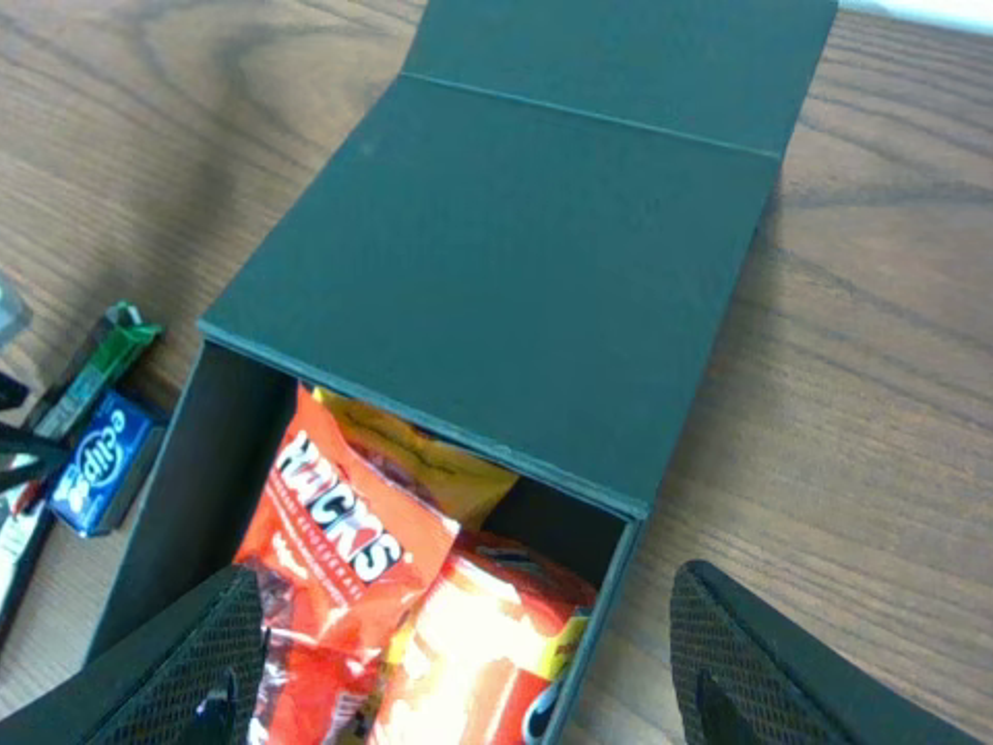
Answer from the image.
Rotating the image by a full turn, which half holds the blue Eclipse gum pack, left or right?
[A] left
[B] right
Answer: A
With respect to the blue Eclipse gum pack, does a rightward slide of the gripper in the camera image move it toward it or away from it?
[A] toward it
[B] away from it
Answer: B
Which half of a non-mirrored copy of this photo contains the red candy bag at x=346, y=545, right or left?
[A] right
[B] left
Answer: B
